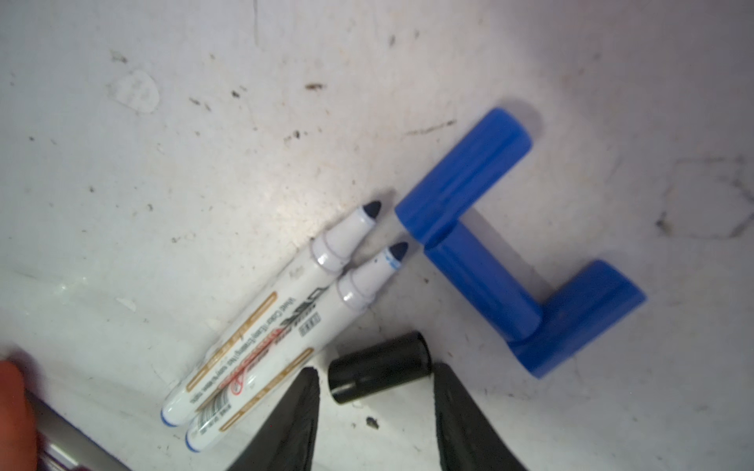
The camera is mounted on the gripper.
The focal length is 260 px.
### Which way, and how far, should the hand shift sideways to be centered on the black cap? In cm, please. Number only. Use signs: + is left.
-0.4

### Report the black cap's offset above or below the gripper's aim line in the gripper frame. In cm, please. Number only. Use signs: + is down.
-0.8

